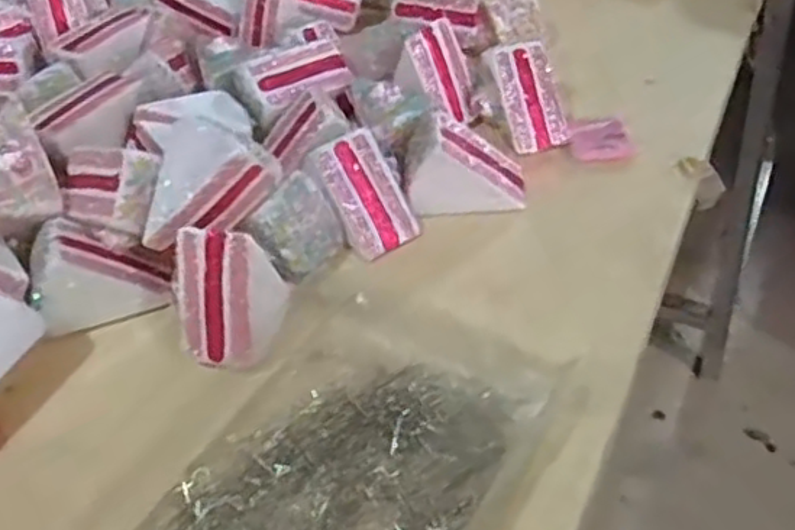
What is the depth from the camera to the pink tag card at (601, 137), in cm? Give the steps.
Edges: (568, 144), (632, 145)
Actual span across the line of sight ≈ 5.3 cm
Span in pixels = sqrt((632 - 568)^2 + (145 - 144)^2) = 64 px
Focal length ≈ 840 px
Depth = focal length * actual span / span in pixels = 840 * 5.3 / 64 = 69.6 cm
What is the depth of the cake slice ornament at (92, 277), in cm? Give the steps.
Edges: (30, 277), (170, 277)
Actual span across the line of sight ≈ 9.2 cm
Span in pixels = 170 - 30 = 140 px
Depth = focal length * actual span / span in pixels = 840 * 9.2 / 140 = 55.2 cm
